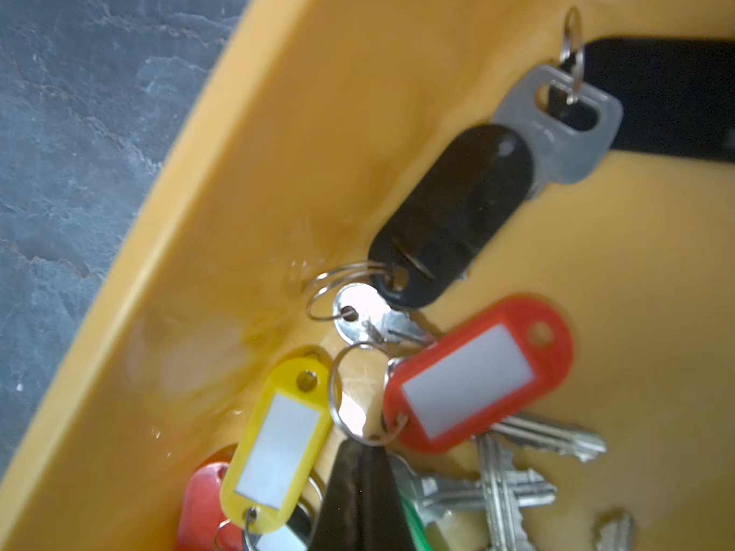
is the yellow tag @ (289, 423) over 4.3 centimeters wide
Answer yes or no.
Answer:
no
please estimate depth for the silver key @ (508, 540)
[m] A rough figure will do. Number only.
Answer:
0.09
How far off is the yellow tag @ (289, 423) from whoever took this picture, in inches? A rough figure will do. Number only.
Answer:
4
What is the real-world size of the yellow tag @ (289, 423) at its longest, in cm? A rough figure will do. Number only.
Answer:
4
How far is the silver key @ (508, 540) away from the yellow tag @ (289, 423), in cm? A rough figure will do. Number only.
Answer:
6
